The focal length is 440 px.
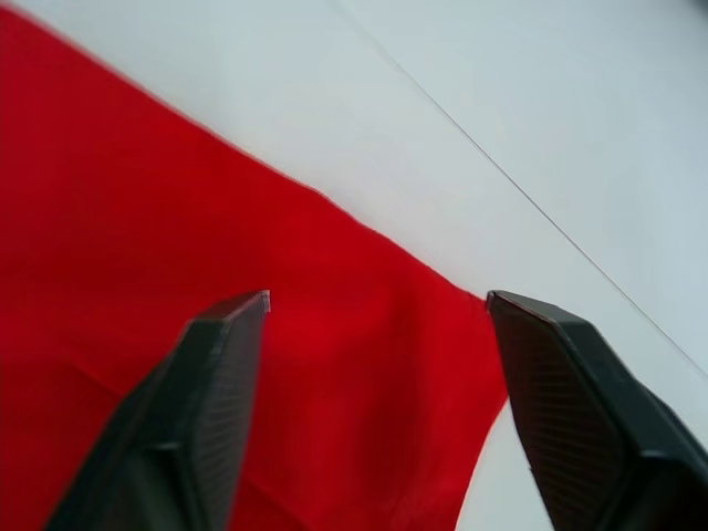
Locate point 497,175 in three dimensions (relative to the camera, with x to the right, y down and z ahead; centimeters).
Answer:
(6.2, -3.8, 18.9)

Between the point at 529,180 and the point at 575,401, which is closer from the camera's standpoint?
the point at 575,401

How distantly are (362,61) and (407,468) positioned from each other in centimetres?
16.8

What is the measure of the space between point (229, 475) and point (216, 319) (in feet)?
0.08

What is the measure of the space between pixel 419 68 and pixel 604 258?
0.12 m

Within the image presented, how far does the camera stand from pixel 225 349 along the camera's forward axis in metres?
0.07

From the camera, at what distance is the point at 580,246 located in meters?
0.18

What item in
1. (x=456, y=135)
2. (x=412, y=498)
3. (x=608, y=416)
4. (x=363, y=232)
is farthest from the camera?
(x=456, y=135)

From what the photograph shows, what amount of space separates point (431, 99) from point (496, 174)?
45 millimetres

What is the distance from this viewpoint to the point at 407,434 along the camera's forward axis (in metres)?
0.10

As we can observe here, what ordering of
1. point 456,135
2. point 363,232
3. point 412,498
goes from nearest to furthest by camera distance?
point 412,498 < point 363,232 < point 456,135

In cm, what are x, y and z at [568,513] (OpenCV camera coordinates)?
(3.2, 3.8, 6.5)

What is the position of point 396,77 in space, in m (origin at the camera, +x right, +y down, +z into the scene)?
(0.019, -0.084, 0.196)

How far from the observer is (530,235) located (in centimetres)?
18.1

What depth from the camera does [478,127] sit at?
0.646ft

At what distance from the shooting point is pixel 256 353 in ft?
0.27

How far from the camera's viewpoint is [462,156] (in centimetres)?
18.8

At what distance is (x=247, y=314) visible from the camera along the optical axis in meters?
0.08

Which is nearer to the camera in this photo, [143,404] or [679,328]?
[143,404]

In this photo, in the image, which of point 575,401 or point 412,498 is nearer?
point 575,401

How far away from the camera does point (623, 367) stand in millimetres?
64

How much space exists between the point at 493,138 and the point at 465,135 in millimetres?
14
